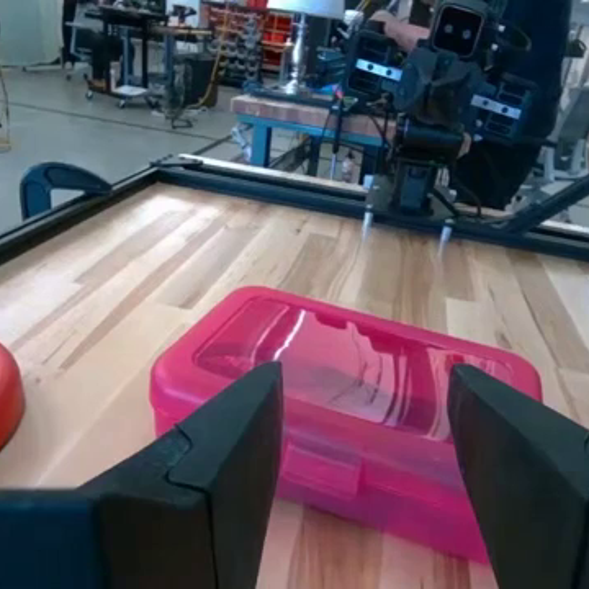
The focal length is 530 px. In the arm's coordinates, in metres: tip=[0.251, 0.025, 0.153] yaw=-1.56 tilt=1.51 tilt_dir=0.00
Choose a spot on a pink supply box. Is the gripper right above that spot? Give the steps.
Pink supply box: pixel (372, 468)
Where the gripper would land: below the image
Gap right in the image ≈ 0.025 m
Gap up in the image ≈ 0.107 m
Image right, in the arm's axes = (cos(yaw), sin(yaw)) = (cos(-1.56), sin(-1.56)) = (0.011, -1.000)
Image up, in the arm's axes = (-sin(yaw), cos(yaw)) = (1.000, 0.011)
Move = gap right * image right + gap up * image up = 0.025 * (0.011, -1.000) + 0.107 * (1.000, 0.011) = (0.107, -0.024) m
New position = tip + move = (0.251, 0.025) + (0.107, -0.024) = (0.358, 0.001) m
Length of the move = sqrt(0.107^2 + (-0.024)^2) = 0.110 m
Lined up (within 0.02 m)? 0.110 >= 0.02, so no
